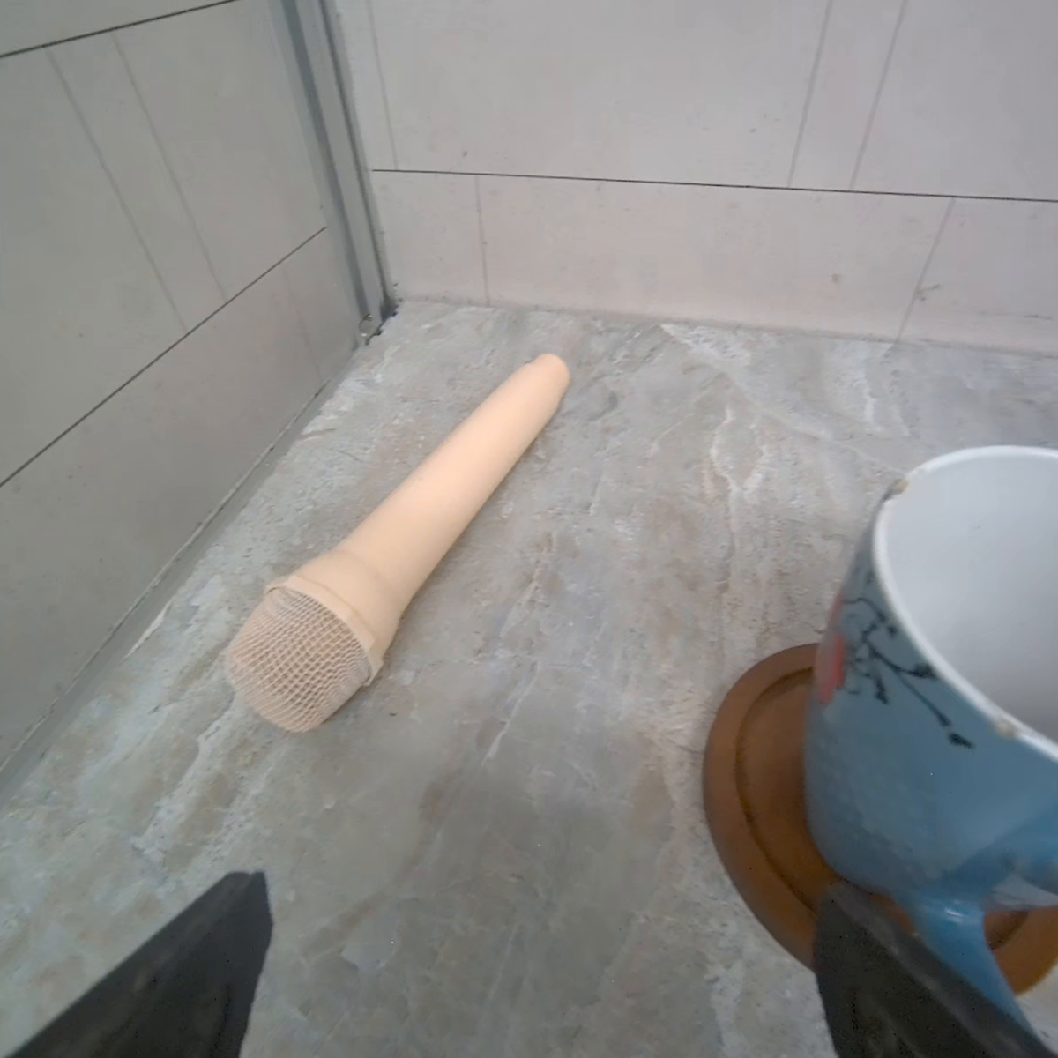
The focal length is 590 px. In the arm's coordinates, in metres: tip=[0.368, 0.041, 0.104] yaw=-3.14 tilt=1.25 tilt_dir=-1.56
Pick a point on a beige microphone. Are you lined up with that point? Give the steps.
Beige microphone: at (305, 651)
Where the gripper would land if it went straight down: (560, 1014)
Error right in the picture ≈ -0.084 m
Error up in the picture ≈ 0.088 m
Picture right, in the arm's axes = (cos(yaw), sin(yaw)) = (cos(-3.14), sin(-3.14)) = (-1.000, -0.002)
Picture up, in the arm's axes = (-sin(yaw), cos(yaw)) = (0.002, -1.000)
Move = error right * picture right + error up * picture up = -0.084 * (-1.000, -0.002) + 0.088 * (0.002, -1.000) = (0.084, -0.088) m
Target = tip + move = (0.368, 0.041) + (0.084, -0.088) = (0.452, -0.047) m
Length of the move = sqrt(0.084^2 + (-0.088)^2) = 0.122 m
Lined up (within 0.02 m)? 0.122 >= 0.02, so no
